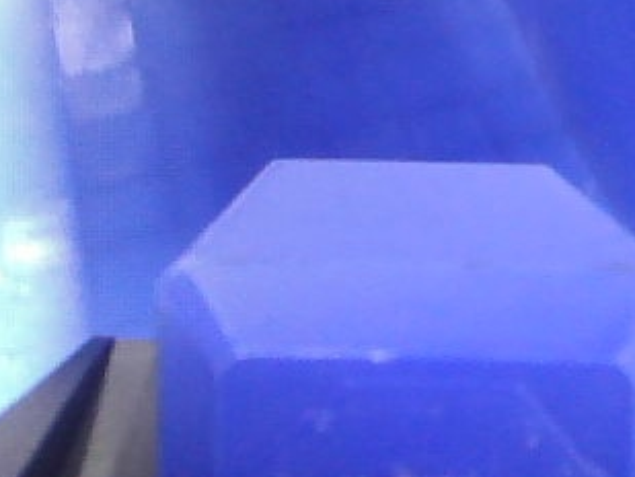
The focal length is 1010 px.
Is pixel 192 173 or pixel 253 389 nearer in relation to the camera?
pixel 253 389

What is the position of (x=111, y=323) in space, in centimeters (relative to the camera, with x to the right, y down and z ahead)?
(-7.0, 2.9, 35.3)

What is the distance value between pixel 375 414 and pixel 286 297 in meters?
0.01

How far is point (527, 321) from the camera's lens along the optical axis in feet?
0.26

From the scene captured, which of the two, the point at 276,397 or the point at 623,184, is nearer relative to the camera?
the point at 276,397

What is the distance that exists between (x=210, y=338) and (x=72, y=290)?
293mm

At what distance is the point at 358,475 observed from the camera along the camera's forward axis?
7.8 centimetres

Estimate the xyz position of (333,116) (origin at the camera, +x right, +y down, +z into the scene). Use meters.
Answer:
(0.006, -0.048, 0.397)

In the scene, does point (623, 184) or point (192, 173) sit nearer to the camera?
point (623, 184)

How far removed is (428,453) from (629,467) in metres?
0.01

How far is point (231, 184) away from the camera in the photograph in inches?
15.07

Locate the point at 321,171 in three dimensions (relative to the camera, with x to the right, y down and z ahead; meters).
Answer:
(0.001, -0.009, 0.131)

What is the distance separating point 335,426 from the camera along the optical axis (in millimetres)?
77

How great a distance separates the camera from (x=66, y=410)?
0.10 m

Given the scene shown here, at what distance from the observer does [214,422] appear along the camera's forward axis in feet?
0.25

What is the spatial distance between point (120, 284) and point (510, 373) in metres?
0.30

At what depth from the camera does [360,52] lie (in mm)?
415

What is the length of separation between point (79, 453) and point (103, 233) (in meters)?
0.28

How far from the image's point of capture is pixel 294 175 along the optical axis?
12.6 centimetres

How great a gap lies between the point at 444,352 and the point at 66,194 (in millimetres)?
327

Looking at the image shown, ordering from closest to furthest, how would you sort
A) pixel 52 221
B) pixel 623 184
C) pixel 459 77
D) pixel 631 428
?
pixel 631 428, pixel 623 184, pixel 52 221, pixel 459 77

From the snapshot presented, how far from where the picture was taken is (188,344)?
0.08 m

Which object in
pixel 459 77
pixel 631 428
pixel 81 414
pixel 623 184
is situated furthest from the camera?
pixel 459 77
